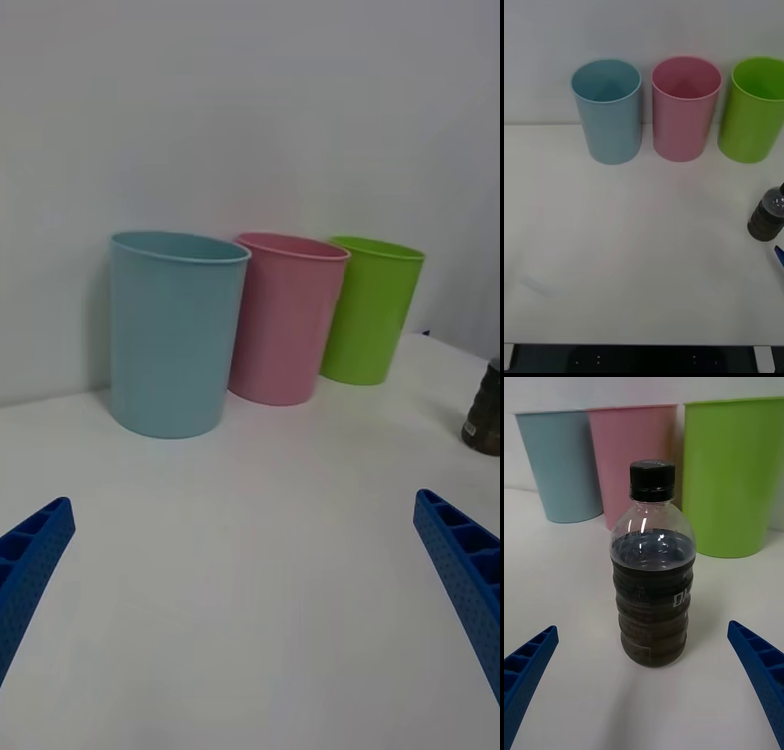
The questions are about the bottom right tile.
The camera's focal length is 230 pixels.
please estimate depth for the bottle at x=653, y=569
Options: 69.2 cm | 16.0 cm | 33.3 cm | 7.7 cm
16.0 cm
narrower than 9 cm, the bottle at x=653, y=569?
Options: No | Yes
Yes
